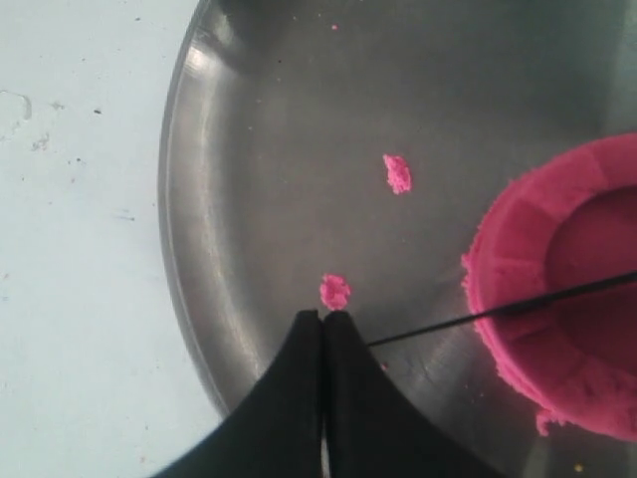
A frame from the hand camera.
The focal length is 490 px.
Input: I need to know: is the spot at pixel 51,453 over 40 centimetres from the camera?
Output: no
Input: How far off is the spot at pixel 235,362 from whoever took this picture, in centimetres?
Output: approx. 15.5 centimetres
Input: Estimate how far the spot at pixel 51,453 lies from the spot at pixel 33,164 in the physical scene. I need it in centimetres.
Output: approx. 11.4 centimetres
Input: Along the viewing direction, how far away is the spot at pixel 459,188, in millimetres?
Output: approx. 152 millimetres
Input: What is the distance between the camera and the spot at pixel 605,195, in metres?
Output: approx. 0.108 metres
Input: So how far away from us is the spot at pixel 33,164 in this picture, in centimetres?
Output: approx. 20.9 centimetres
